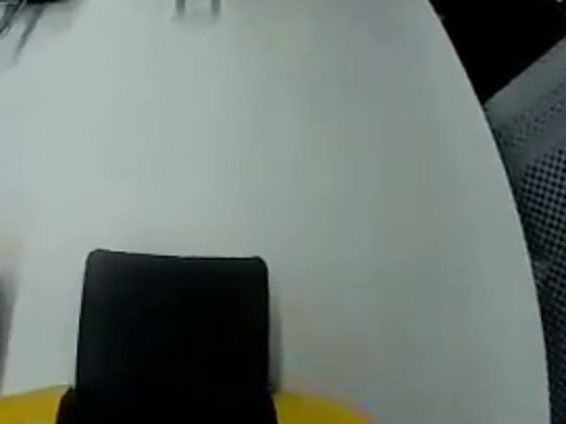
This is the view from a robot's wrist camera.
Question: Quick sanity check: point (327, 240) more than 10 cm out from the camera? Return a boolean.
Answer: True

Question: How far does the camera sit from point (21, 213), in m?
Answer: 0.13

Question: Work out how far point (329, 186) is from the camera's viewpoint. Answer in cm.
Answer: 17

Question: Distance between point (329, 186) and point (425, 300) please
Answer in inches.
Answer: 2

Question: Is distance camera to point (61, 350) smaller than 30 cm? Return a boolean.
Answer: True

